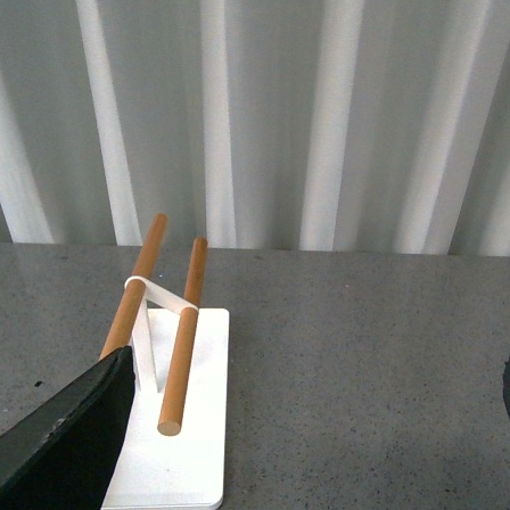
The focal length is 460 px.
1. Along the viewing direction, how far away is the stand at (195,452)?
around 0.391 m
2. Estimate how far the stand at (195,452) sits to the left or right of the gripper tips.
left 0.077 m
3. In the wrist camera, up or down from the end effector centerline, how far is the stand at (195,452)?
down 0.262 m
